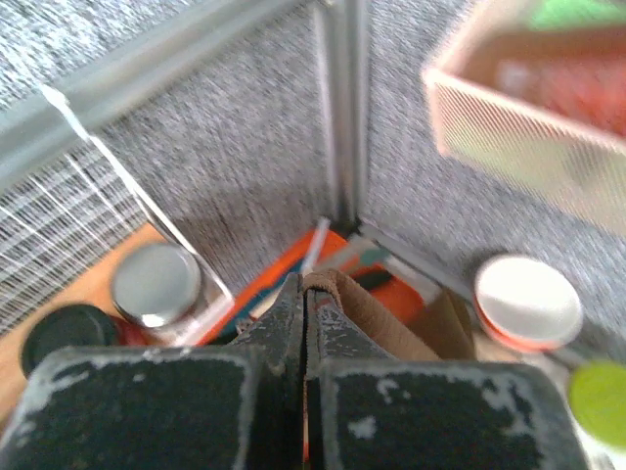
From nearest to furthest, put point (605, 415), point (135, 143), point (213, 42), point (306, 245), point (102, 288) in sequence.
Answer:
point (213, 42) < point (135, 143) < point (102, 288) < point (605, 415) < point (306, 245)

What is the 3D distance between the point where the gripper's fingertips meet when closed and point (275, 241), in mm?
423

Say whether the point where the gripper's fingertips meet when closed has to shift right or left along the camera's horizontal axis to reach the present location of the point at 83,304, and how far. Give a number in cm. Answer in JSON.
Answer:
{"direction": "left", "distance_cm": 14.9}

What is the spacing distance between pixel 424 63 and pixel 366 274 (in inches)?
11.41

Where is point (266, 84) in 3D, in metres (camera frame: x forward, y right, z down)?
(0.394, -0.048, -0.157)

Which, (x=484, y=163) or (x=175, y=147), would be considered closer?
(x=484, y=163)

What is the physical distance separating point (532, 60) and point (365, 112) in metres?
0.337

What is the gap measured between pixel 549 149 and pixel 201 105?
287 millimetres

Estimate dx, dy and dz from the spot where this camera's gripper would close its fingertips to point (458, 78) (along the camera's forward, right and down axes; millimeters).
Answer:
(25, 73, -90)

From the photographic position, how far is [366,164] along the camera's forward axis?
0.587 meters

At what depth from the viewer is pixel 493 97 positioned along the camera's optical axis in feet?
0.550

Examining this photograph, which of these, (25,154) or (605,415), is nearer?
(25,154)

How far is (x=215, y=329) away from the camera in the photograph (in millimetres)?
550

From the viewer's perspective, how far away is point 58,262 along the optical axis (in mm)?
320

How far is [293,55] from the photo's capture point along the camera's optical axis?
397 mm

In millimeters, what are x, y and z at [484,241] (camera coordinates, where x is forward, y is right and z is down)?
(526, 237, 7)

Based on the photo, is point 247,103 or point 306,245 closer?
point 247,103

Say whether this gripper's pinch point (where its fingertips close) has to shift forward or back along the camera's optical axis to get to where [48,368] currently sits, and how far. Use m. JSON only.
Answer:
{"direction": "back", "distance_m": 0.115}

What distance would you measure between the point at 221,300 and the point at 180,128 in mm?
161

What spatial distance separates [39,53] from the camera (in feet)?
0.790

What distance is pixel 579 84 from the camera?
152 millimetres

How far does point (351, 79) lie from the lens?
17.39 inches

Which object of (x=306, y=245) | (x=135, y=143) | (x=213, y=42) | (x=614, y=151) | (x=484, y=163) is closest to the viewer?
(x=614, y=151)

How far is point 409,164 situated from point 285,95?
0.204 metres

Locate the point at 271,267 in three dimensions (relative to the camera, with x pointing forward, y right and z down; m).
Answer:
(0.593, -0.064, 0.048)

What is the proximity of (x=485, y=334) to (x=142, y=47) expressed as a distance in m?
0.465

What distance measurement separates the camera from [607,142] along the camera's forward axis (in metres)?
0.146
